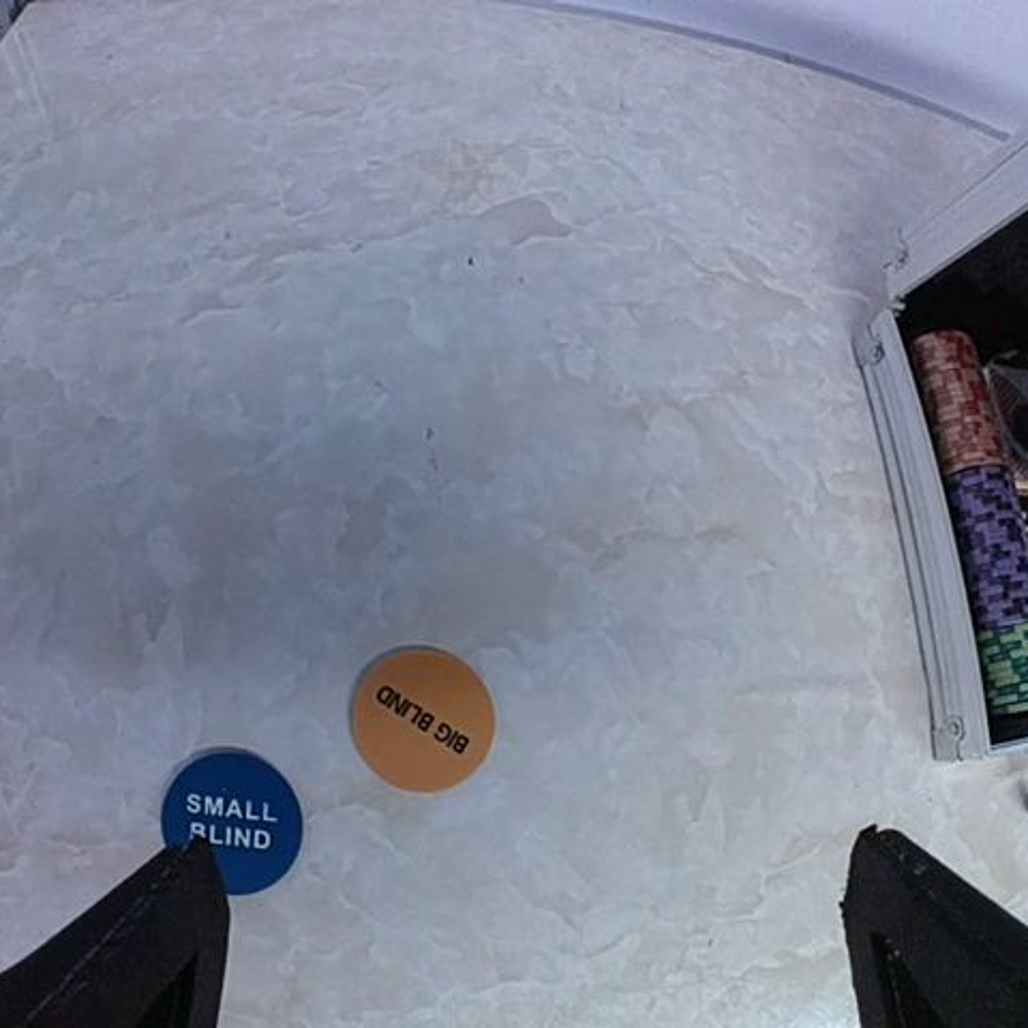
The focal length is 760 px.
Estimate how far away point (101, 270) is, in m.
0.286
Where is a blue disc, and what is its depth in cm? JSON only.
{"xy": [232, 802], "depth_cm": 22.6}
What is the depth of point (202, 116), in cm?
32.4
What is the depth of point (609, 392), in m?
0.308
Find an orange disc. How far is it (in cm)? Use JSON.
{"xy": [422, 705], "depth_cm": 25.0}
